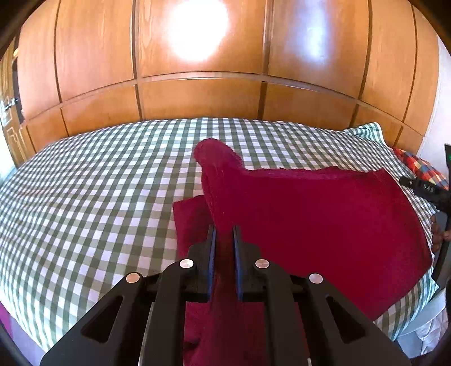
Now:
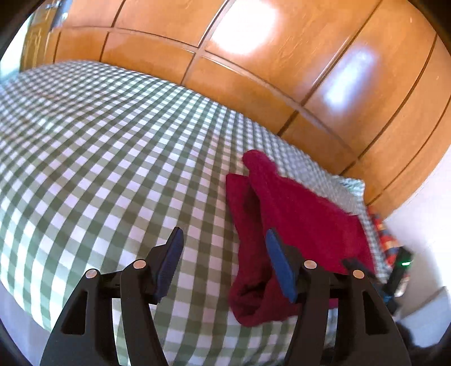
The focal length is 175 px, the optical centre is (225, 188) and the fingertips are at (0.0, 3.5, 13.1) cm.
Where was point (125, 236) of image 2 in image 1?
[86, 299]
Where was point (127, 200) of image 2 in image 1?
[86, 267]
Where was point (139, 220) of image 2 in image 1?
[95, 282]
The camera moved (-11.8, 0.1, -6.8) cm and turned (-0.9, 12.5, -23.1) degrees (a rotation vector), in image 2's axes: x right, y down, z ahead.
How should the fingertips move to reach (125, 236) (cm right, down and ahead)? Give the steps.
Same point in image 1: (86, 299)
Lens distortion: too large to triangulate
Depth ≈ 15.0 cm
Right of the camera ≈ -10.2 cm
Down from the camera ≈ 4.9 cm
Offset = (right, down, depth) - fingertips = (-10.2, 4.9, 15.0) - (0.0, 3.5, 13.1) = (-10.2, 1.4, 1.9) cm
Is that point where the fingertips would close? no
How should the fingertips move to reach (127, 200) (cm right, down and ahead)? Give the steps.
Same point in image 1: (86, 267)
Lens distortion: too large to triangulate
Depth ≈ 17.7 cm
Right of the camera ≈ -11.2 cm
Down from the camera ≈ 1.4 cm
Offset = (right, down, depth) - fingertips = (-11.2, 1.4, 17.7) - (0.0, 3.5, 13.1) = (-11.2, -2.1, 4.6) cm
Is that point where the fingertips would close? no
